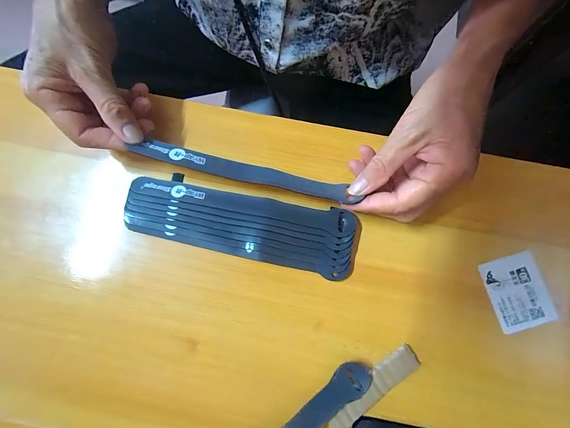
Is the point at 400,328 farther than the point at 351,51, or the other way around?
the point at 351,51

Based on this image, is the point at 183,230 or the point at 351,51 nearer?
the point at 183,230

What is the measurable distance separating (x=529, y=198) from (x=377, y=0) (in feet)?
1.131

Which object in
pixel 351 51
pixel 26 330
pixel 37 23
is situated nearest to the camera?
pixel 37 23

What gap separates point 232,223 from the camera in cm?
25.3

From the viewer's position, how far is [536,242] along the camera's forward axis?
361mm

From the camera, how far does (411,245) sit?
0.251 metres

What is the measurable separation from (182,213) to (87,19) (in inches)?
6.32

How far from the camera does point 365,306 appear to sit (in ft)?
0.795

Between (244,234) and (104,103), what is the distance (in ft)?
0.491

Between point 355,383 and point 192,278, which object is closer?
point 355,383

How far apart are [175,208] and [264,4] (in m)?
0.199

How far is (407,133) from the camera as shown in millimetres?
198

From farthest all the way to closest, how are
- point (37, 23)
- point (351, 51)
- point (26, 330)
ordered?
point (351, 51)
point (26, 330)
point (37, 23)

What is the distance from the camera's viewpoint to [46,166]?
0.288m

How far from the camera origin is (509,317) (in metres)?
0.240

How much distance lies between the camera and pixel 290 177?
0.255m

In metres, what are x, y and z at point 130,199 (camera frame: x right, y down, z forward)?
(-0.138, -0.013, 0.252)

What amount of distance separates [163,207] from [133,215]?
0.028 m

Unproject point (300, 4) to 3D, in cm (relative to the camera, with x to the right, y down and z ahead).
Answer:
(1.3, -18.5, 25.0)

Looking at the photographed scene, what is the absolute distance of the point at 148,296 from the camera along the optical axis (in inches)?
10.10

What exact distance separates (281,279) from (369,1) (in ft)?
0.792

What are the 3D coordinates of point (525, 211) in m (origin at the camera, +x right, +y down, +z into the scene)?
(0.332, -0.004, 0.389)
